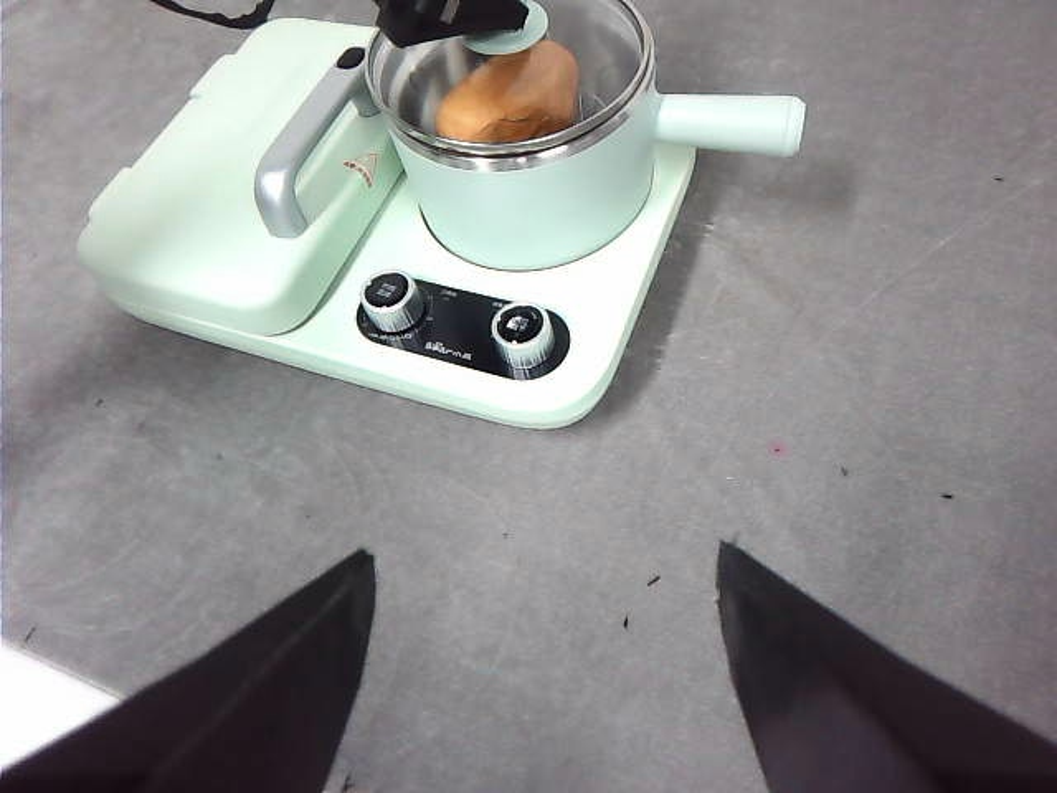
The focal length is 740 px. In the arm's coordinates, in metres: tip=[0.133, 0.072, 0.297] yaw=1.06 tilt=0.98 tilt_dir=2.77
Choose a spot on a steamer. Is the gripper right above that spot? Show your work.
Steamer: pixel (529, 189)
Spot straight below the gripper: (659, 788)
Gap right in the image ≈ -0.038 m
Gap up in the image ≈ 0.266 m
Image right, in the arm's axes = (cos(yaw), sin(yaw)) = (cos(1.06), sin(1.06)) = (0.489, 0.872)
Image up, in the arm's axes = (-sin(yaw), cos(yaw)) = (-0.872, 0.489)
Move = gap right * image right + gap up * image up = -0.038 * (0.489, 0.872) + 0.266 * (-0.872, 0.489) = (-0.251, 0.097) m
Target = tip + move = (0.133, 0.072) + (-0.251, 0.097) = (-0.118, 0.169) m
Length of the move = sqrt((-0.251)^2 + 0.097^2) = 0.269 m
Lined up (within 0.02 m)? 0.269 >= 0.02, so no
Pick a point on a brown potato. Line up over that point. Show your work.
Brown potato: pixel (514, 98)
Spot straight below the gripper: (659, 788)
Gap right in the image ≈ -0.043 m
Gap up in the image ≈ 0.323 m
Image right, in the arm's axes = (cos(yaw), sin(yaw)) = (cos(1.06), sin(1.06)) = (0.489, 0.872)
Image up, in the arm's axes = (-sin(yaw), cos(yaw)) = (-0.872, 0.489)
Move = gap right * image right + gap up * image up = -0.043 * (0.489, 0.872) + 0.323 * (-0.872, 0.489) = (-0.303, 0.120) m
Target = tip + move = (0.133, 0.072) + (-0.303, 0.120) = (-0.170, 0.192) m
Length of the move = sqrt((-0.303)^2 + 0.120^2) = 0.326 m
Lined up before moving (within 0.02 m)? 0.326 >= 0.02, so no
